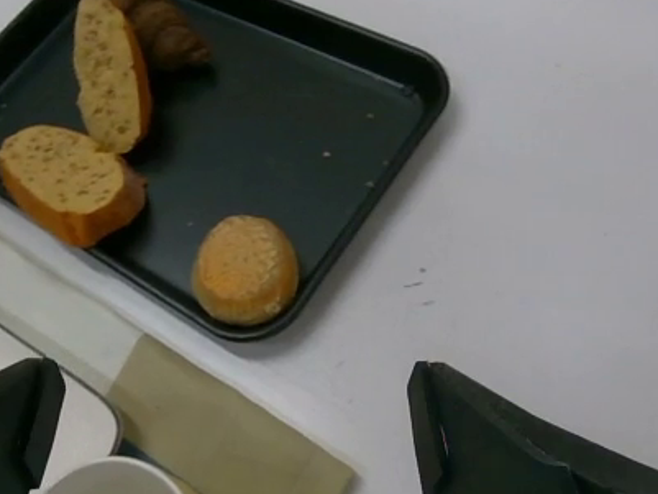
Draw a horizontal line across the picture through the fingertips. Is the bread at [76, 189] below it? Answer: No
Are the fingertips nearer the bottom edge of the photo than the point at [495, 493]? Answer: No
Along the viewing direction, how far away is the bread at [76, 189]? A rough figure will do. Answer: 414 mm
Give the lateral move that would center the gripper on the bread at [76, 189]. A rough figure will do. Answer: Left: 112 mm
